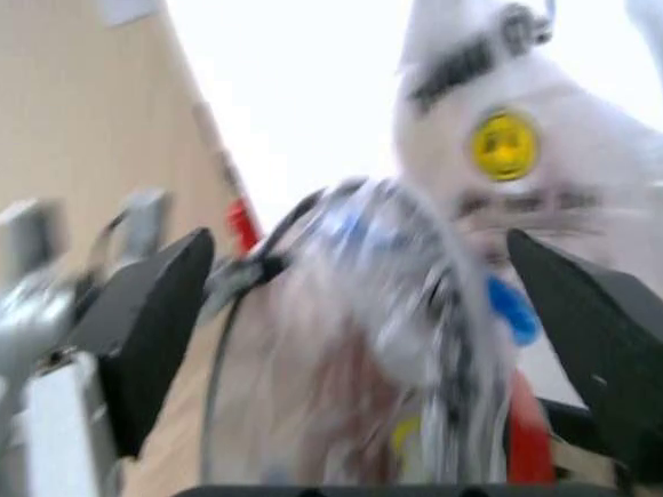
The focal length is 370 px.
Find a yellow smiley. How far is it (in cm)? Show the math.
Pixel: (504, 145)
Edge pixels: (481, 123), (528, 170)
Size in the image = √((528 − 481)² + (170 − 123)²) = 66 px
Actual size ≈ 7.5 cm
Distance from the camera = focal length × actual size ÷ size in the image = 370 × 7.5 ÷ 66 = 42.0 cm
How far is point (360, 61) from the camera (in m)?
0.596
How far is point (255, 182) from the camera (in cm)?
107.1
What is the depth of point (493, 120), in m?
0.440
